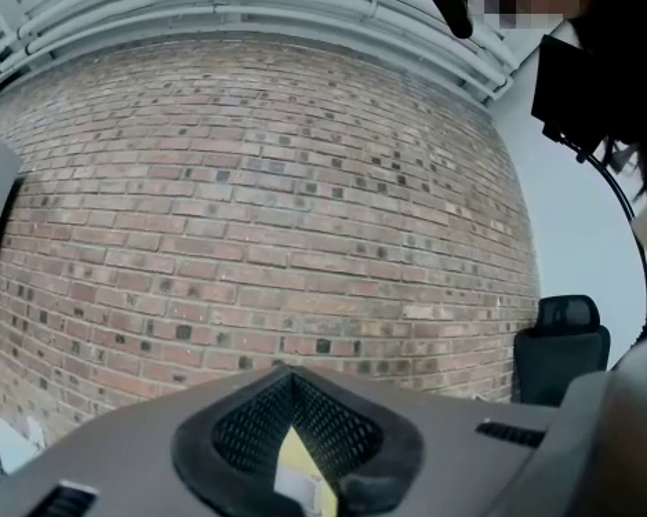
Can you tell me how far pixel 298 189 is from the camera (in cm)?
63.5

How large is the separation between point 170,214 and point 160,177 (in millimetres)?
147

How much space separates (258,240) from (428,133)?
97.4 cm

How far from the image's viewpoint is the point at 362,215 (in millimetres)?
678

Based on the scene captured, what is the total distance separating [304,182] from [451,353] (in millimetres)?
785

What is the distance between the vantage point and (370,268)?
643mm

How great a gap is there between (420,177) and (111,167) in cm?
116.7

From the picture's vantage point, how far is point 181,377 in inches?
16.44

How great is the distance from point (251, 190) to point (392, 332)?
0.612 meters

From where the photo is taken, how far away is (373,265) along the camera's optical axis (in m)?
0.648

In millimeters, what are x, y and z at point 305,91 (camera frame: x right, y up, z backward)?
(-53, 718, -762)

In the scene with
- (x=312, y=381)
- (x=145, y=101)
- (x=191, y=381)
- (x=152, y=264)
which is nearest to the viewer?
(x=312, y=381)

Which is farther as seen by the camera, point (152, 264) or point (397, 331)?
point (397, 331)

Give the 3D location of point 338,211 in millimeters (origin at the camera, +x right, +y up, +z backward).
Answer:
(49, 148, -656)

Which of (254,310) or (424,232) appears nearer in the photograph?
(254,310)

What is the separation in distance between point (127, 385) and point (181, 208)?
54.1 cm

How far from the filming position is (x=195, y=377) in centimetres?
42.9

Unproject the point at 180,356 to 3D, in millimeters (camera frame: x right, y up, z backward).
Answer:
(-368, -259, -429)

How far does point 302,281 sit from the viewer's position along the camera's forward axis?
57.2cm

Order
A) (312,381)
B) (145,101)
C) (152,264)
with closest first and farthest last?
1. (312,381)
2. (152,264)
3. (145,101)

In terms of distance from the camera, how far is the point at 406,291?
663 mm

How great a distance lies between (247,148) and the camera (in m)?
0.620

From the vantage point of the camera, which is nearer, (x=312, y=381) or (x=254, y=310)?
(x=312, y=381)
